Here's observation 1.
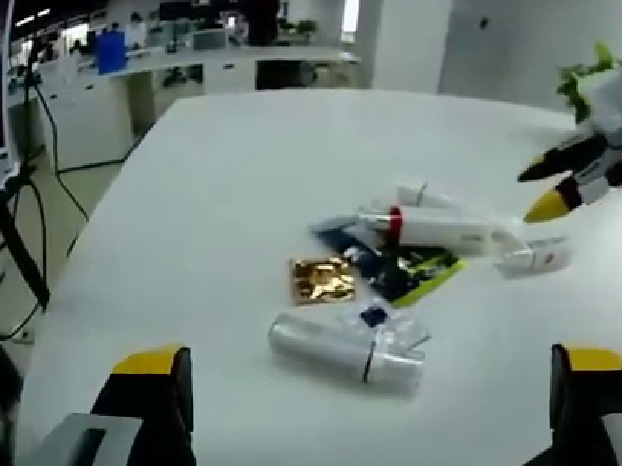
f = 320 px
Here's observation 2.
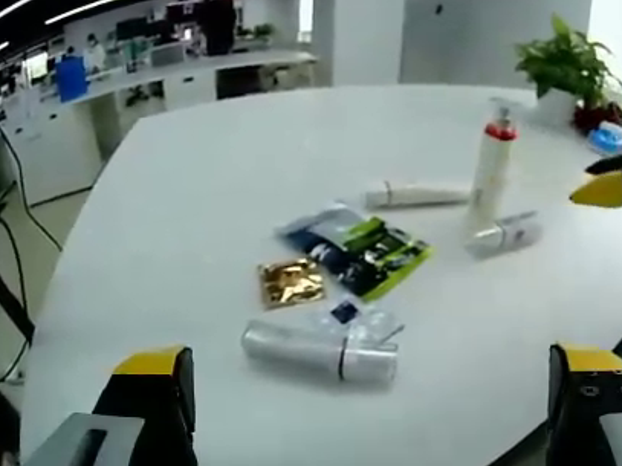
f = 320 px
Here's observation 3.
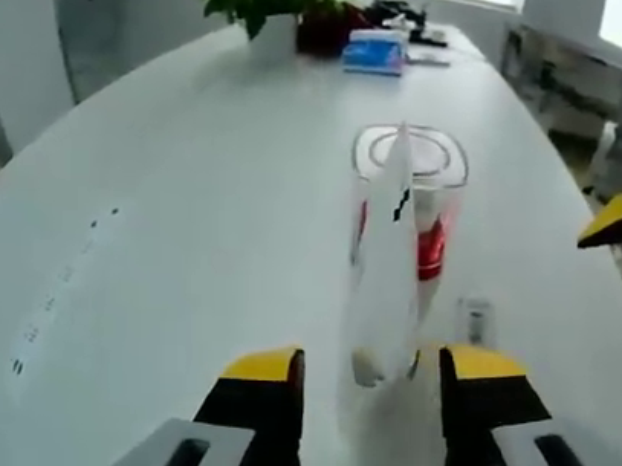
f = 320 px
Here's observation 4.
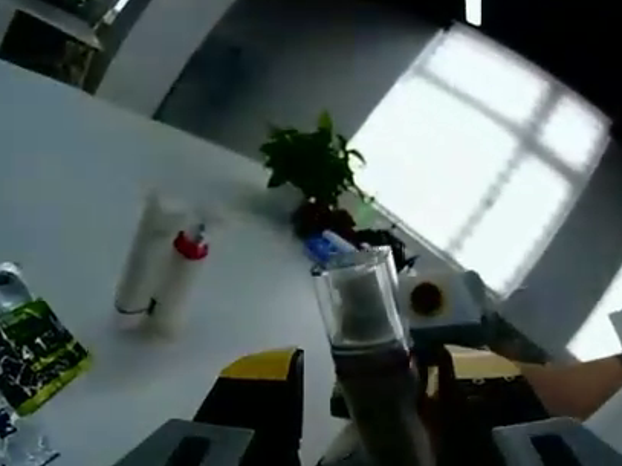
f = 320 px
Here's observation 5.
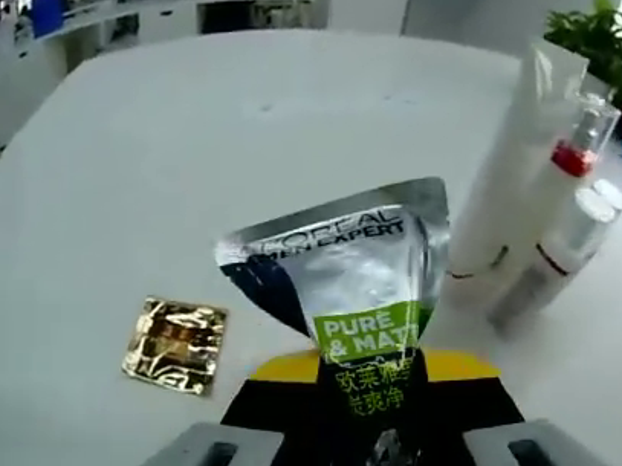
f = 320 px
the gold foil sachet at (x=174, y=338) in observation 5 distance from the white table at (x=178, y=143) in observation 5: 25 centimeters
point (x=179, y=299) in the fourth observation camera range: 35 centimeters
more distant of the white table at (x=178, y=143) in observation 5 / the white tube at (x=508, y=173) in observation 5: the white table
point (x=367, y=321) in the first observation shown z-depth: 28 centimeters
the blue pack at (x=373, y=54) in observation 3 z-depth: 60 centimeters
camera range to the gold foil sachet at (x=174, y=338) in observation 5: 20 centimeters
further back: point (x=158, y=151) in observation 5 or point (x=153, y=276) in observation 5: point (x=158, y=151) in observation 5
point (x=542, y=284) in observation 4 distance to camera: 184 centimeters
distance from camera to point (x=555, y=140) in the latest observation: 13 centimeters
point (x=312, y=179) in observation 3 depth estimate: 37 centimeters
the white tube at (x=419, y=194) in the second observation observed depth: 43 centimeters
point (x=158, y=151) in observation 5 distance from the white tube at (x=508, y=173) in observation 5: 35 centimeters
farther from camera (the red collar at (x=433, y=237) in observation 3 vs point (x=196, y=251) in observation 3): point (x=196, y=251) in observation 3
